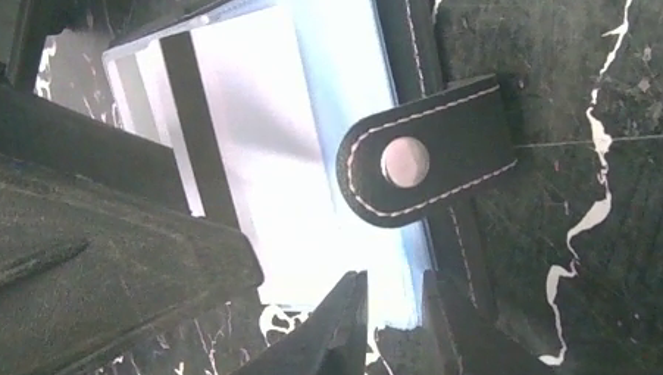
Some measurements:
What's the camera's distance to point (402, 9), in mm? about 152mm
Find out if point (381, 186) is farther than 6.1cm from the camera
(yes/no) yes
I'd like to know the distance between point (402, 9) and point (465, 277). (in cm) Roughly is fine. about 7cm
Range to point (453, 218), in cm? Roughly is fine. about 15cm
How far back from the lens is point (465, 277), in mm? about 154mm
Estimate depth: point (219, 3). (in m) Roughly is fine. about 0.20m
